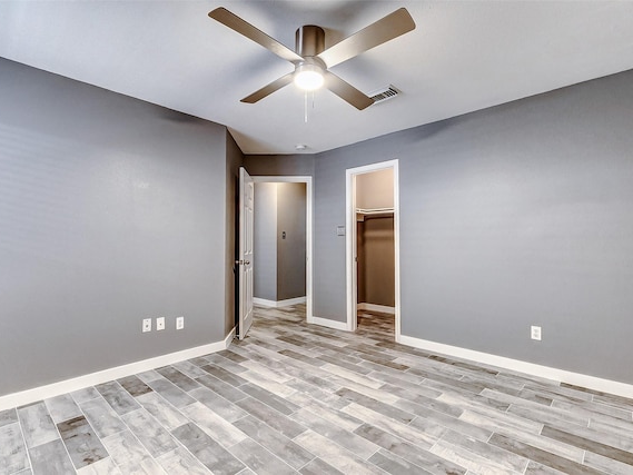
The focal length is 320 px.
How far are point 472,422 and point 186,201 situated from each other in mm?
3084

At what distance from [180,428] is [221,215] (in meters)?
2.14

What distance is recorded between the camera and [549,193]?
9.71 feet

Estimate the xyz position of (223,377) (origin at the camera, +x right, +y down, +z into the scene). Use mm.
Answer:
(-831, 1238, 2790)

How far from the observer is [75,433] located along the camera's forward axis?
6.35 ft

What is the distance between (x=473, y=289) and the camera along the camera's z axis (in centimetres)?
337

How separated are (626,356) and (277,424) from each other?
275 cm

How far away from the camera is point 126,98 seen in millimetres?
2853

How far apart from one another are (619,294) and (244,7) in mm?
3433

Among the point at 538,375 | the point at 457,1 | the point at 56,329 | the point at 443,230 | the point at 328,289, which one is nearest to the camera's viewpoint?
the point at 457,1

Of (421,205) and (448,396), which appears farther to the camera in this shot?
(421,205)

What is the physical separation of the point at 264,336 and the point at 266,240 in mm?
2417

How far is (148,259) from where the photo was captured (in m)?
3.00

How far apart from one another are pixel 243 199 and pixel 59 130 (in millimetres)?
1883

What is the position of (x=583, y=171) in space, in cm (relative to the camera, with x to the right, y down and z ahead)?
(226, -56, 281)

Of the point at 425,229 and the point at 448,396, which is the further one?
the point at 425,229

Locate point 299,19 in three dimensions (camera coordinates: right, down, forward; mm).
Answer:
(-104, -1308, 1914)

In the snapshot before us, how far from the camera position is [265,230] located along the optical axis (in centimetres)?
618

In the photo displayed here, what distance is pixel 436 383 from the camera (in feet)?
9.08

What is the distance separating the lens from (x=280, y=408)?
7.51ft

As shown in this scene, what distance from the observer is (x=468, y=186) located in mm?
3418

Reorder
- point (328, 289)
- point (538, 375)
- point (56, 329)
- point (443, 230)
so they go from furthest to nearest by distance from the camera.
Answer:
point (328, 289) → point (443, 230) → point (538, 375) → point (56, 329)

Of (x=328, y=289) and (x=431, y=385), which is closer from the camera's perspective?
(x=431, y=385)
